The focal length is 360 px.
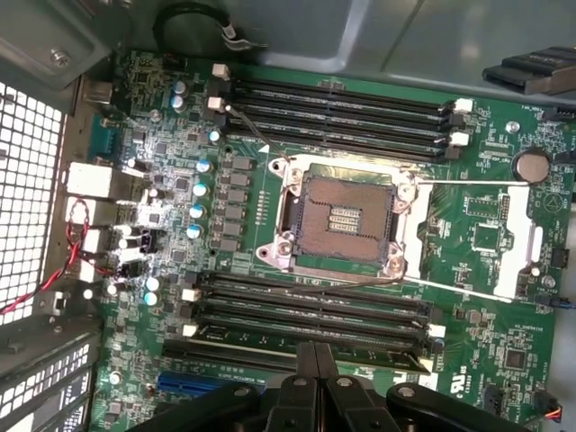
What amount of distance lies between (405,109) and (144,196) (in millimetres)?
176

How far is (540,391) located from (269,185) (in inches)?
8.55

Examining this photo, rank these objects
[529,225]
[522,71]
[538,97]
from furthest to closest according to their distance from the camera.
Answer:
1. [538,97]
2. [529,225]
3. [522,71]

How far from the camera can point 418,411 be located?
0.091 m

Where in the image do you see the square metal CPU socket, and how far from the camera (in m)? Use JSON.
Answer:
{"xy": [346, 216], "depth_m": 0.228}

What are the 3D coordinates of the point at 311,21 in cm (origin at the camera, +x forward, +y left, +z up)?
(18.2, -1.3, 10.3)

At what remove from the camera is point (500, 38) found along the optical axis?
0.548 ft

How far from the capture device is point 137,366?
8.97 inches

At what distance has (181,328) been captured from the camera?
0.228 m

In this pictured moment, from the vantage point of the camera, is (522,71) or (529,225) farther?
(529,225)

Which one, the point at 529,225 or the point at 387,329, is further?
the point at 387,329

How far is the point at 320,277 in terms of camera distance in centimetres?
22.7

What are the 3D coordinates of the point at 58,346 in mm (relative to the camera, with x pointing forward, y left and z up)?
(187, 122, -68)

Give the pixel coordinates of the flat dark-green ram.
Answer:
[297, 338]

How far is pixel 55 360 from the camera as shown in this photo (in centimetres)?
18.3

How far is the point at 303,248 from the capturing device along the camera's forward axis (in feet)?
0.739

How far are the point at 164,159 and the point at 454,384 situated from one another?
23.8 cm

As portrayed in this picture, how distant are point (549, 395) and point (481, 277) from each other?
8.2 cm

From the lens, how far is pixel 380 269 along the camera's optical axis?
8.90 inches
